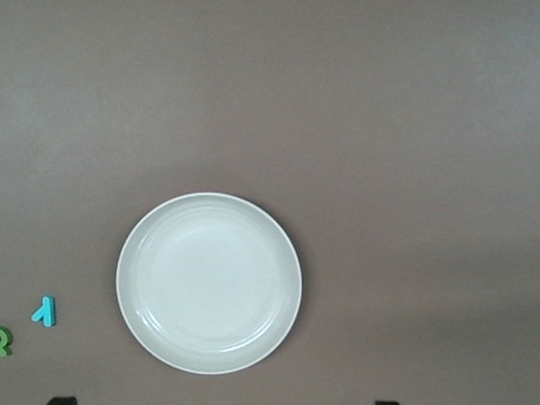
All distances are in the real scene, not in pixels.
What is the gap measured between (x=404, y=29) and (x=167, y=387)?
1.544 feet

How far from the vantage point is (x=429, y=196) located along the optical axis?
54.1cm

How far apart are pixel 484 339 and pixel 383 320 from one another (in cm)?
11.5

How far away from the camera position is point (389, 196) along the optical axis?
0.542 metres

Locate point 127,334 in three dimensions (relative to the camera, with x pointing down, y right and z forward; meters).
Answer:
(0.150, -0.162, 0.559)

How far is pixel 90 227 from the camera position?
551 millimetres

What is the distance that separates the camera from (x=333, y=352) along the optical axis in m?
0.555

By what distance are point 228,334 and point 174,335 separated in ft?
0.199

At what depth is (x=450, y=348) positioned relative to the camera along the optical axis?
1.809ft

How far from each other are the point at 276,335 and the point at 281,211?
0.441 feet

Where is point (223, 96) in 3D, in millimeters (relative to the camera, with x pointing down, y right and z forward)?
(-112, -50, 539)

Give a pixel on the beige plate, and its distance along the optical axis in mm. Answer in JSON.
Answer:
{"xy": [210, 284], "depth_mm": 548}

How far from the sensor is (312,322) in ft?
1.814

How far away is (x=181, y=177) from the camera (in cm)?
54.5

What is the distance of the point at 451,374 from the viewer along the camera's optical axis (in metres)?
0.553
